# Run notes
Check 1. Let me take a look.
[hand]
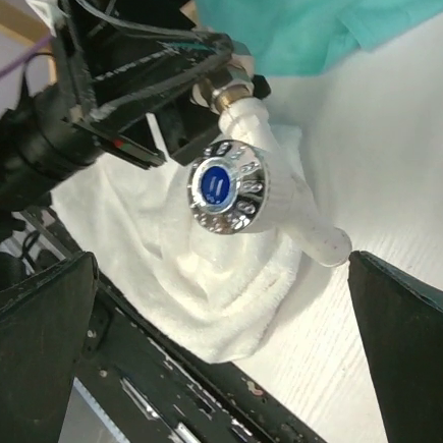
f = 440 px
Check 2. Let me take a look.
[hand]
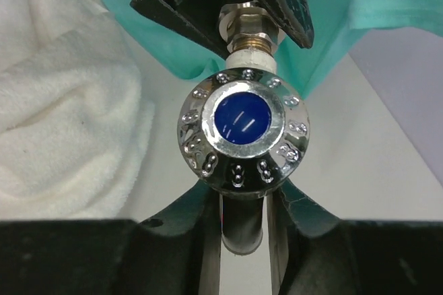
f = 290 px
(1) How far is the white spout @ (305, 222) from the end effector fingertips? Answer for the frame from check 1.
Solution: 6.5 centimeters
